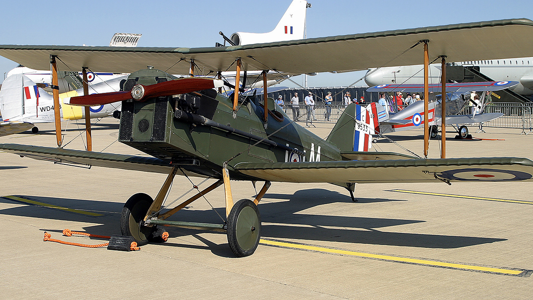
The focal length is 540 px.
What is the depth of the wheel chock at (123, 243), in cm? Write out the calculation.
Opposite edges: (107, 246), (140, 249)
Physical size ≈ 38.4 cm
Size in the image = √((140 - 107)² + (249 - 246)²) = 33 px
Depth = focal length · physical size / size in the image = 540 · 38.4 / 33 = 628.4 cm
